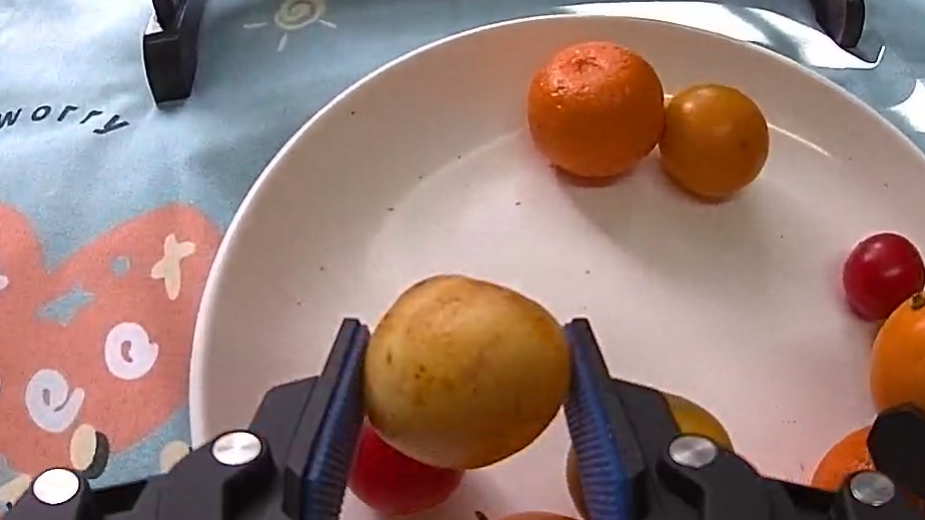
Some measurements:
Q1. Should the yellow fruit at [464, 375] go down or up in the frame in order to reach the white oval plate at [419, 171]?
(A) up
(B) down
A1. (A)

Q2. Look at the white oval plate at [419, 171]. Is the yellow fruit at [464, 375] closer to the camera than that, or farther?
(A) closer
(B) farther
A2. (A)

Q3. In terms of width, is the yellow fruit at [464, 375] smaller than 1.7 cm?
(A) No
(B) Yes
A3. (A)

